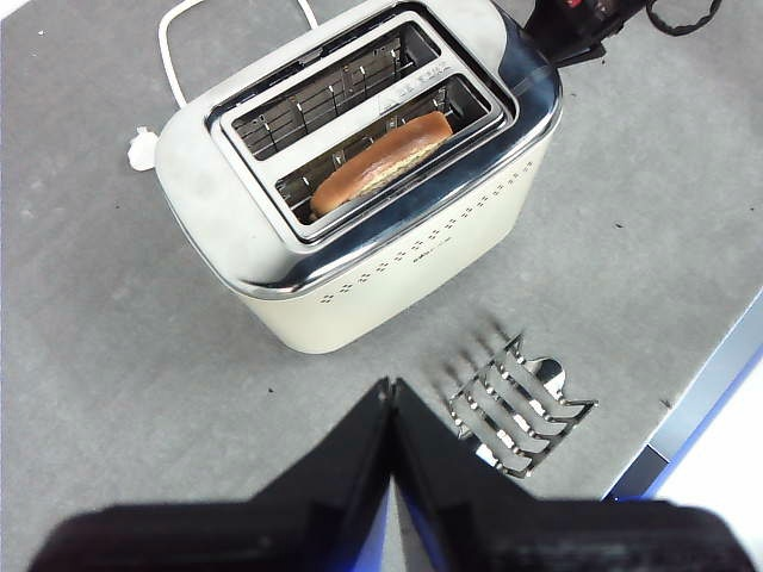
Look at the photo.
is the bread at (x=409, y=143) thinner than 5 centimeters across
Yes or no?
Yes.
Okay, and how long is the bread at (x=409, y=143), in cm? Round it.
10
